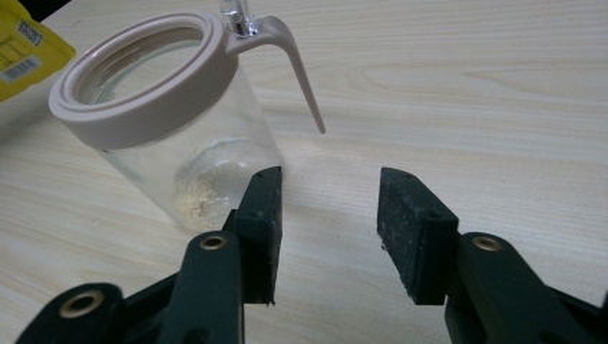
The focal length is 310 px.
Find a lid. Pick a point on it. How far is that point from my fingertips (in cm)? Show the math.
Where the fingertips would meet: pixel (328, 190), depth ≈ 11.2 cm
Lid: pixel (152, 53), depth ≈ 16.3 cm
Forward = object depth − fingertip depth = 16.3 − 11.2 = 5.1 cm
Right of the fingertips ≈ -8.8 cm
Down from the fingertips ≈ -6.9 cm
Total distance = √(forward² + right² + down²) = √(5.1² + (-8.8)² + (-6.9)²) = 12.3 cm
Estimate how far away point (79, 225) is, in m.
0.212
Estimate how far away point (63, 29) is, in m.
0.477
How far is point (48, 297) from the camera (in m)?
0.182
